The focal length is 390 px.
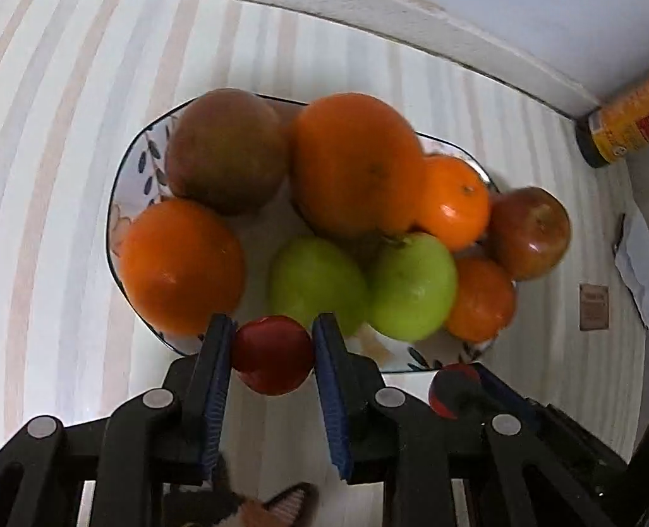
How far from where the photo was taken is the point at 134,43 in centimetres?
21.2

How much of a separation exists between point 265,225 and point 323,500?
0.179 meters

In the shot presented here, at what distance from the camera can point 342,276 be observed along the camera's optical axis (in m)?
0.182

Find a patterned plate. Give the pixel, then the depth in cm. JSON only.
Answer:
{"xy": [141, 155], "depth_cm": 18.4}

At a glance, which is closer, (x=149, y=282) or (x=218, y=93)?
(x=149, y=282)

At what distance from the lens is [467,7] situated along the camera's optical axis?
0.855 ft

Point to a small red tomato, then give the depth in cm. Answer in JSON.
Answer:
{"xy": [273, 354], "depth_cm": 11.4}

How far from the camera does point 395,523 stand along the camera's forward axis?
0.165ft

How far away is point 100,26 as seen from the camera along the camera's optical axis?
0.204 meters

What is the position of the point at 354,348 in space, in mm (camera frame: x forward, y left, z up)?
(221, -18, -49)

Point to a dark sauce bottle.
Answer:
(646, 117)

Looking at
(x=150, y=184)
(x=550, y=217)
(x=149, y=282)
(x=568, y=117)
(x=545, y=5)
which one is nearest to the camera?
(x=149, y=282)

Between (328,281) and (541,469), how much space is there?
0.431ft

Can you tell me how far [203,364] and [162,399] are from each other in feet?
0.050

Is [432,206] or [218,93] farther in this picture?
[432,206]

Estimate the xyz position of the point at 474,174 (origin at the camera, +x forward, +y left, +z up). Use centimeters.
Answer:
(22.7, -9.6, 5.3)

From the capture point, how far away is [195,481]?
0.066 metres

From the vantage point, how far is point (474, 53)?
30.4 cm

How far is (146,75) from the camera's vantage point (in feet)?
0.700

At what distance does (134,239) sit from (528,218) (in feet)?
0.711
